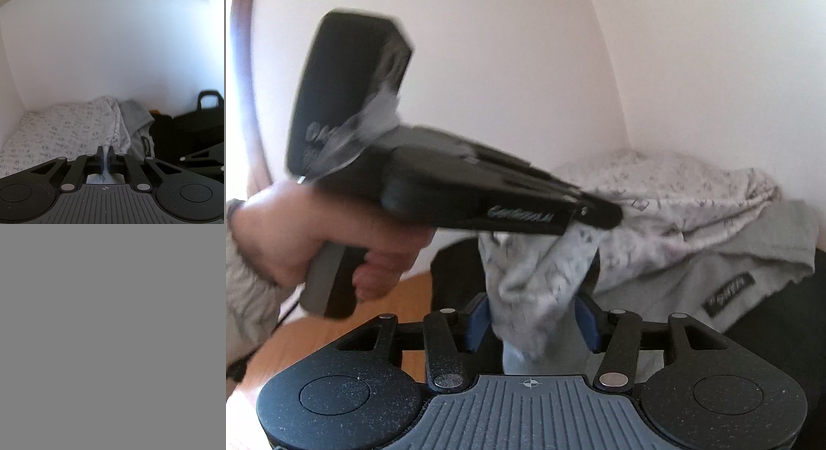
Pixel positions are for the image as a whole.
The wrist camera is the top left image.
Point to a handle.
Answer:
(220,101)

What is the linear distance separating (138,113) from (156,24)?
25.2 cm

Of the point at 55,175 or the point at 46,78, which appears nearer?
the point at 55,175

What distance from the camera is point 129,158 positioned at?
96mm

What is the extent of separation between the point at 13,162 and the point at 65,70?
266mm

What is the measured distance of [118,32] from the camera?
0.946 ft

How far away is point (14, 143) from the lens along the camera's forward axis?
8.91 inches

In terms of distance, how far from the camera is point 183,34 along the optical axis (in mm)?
285

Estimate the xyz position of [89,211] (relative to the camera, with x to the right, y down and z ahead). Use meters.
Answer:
(-0.009, 0.043, 0.043)

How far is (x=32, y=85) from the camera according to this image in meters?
0.329

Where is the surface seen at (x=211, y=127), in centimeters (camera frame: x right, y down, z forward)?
(29.8, 4.2, 29.8)

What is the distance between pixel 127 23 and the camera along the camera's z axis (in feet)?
0.905

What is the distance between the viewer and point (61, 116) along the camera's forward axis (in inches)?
12.17

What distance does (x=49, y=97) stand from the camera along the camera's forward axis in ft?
1.176

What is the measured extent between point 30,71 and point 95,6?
0.836ft

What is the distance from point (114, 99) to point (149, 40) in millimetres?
195

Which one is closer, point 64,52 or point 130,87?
point 64,52

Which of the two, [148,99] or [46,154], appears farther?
[148,99]
